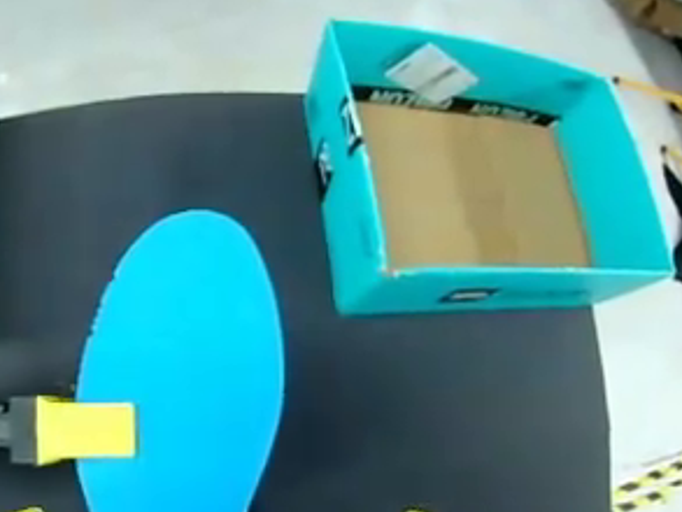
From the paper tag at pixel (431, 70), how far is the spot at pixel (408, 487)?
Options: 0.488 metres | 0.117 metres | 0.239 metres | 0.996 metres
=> 0.488 metres
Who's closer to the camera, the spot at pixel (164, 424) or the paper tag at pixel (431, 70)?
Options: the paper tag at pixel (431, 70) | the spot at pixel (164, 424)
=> the spot at pixel (164, 424)
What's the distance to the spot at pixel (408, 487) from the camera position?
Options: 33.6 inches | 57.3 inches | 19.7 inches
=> 19.7 inches
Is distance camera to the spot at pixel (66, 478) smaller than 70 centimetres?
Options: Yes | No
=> Yes
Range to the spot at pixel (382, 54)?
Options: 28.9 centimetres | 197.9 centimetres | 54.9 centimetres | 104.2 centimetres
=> 54.9 centimetres
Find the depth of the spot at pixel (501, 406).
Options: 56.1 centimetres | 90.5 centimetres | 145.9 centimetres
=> 56.1 centimetres
